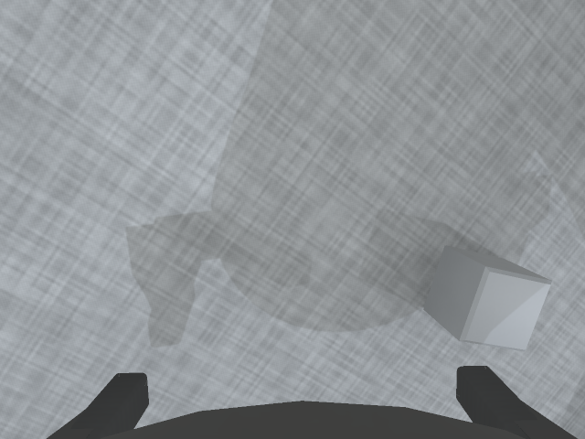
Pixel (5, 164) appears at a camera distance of 3.9 in.
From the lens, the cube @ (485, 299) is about 4.3 in away.
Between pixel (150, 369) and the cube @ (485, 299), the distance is 3.8 in.
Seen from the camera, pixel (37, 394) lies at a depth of 4.5 in.
